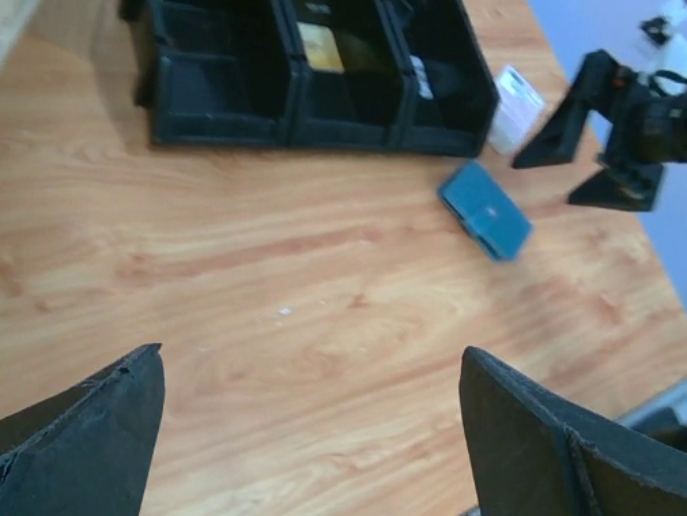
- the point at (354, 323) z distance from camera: 20 inches.
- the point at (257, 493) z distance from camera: 16 inches.
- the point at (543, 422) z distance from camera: 4 inches.
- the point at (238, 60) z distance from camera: 22 inches.
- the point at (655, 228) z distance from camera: 34 inches.
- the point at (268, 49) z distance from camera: 21 inches.
